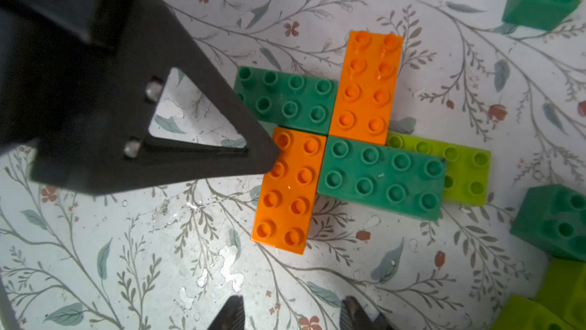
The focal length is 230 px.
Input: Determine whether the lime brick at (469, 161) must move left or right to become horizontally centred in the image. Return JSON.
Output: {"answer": "left"}
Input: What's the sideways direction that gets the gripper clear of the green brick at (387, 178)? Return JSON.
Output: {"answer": "left"}
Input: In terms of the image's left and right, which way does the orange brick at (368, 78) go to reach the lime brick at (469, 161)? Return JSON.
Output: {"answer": "right"}
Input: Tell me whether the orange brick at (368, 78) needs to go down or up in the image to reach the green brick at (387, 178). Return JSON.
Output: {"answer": "down"}
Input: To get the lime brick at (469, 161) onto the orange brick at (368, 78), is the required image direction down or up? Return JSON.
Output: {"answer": "up"}
